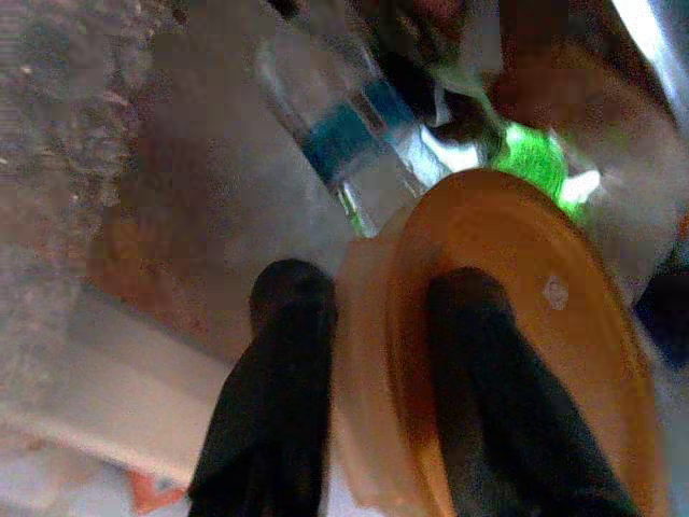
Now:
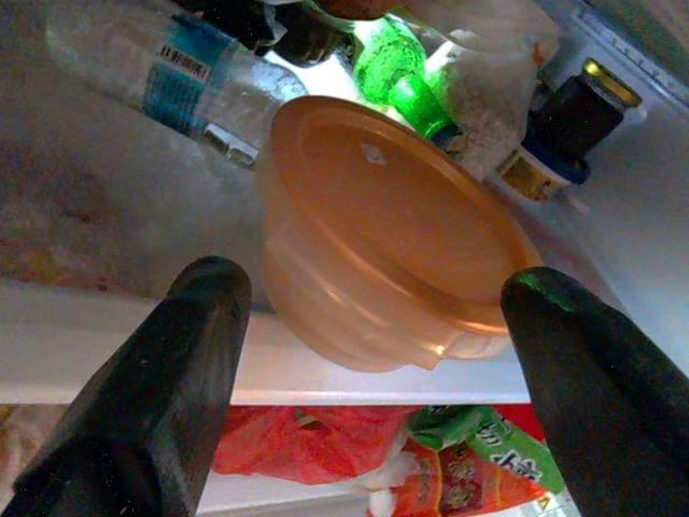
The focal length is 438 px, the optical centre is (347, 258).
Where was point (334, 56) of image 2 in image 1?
[475, 152]
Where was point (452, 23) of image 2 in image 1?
[607, 164]
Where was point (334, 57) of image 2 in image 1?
[475, 153]
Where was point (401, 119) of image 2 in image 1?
hidden
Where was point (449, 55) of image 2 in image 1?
[591, 194]
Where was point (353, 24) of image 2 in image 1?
[509, 127]
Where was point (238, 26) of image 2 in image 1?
[410, 96]
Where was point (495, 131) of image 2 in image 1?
hidden
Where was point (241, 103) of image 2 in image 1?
[394, 173]
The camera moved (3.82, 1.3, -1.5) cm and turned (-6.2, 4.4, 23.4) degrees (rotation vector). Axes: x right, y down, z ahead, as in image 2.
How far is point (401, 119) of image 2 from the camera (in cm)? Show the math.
Match in image 1: hidden, so can't triangulate
Depth by eye ~ 37.2 cm
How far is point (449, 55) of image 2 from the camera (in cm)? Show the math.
Match in image 1: (591, 194)
Lens distortion: small
With the camera's turn undone = (591, 194) rotated by (6.2, -4.4, -23.4) degrees = (503, 63)
Disparity in x = 503 - 449 = 54 px
Pixels from centre = 503 - 347 = 156 px
Depth = (focal length * move right - pixels from centre * move ahead) / disparity = (438 * 3.82 - 156 * (-1.5)) / 54 = (1673.16 - (-234)) / 54 = 1907.16 / 54 = 35.3 cm
